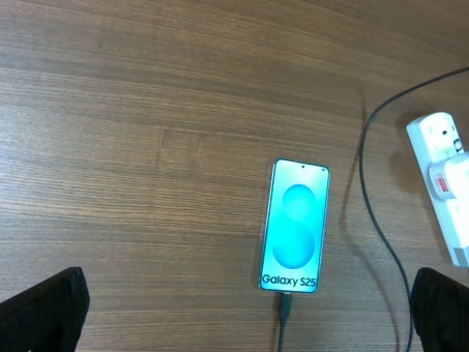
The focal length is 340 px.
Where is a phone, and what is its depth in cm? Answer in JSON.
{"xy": [292, 246], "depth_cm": 37.7}
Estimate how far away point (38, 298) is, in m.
0.07
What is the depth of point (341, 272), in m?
0.40
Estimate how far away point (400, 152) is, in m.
0.44
